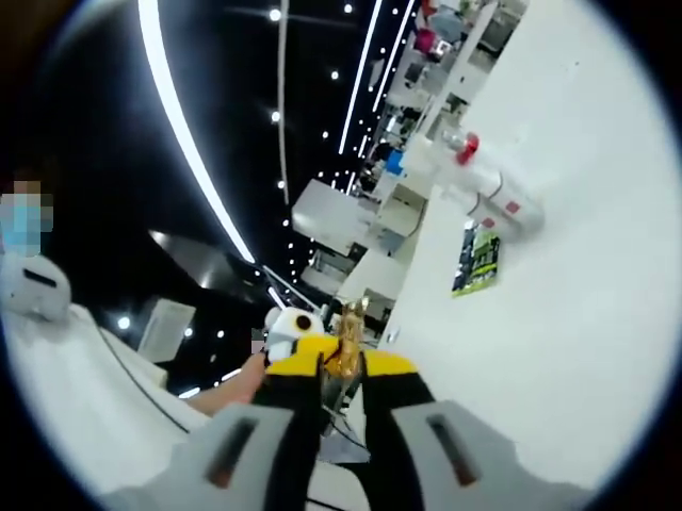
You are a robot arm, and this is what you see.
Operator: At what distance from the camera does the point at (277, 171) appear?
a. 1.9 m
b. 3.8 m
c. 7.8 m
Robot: b
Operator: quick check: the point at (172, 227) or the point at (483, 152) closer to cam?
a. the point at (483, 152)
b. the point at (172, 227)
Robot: a
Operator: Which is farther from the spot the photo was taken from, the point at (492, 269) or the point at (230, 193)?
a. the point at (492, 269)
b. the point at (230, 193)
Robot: b
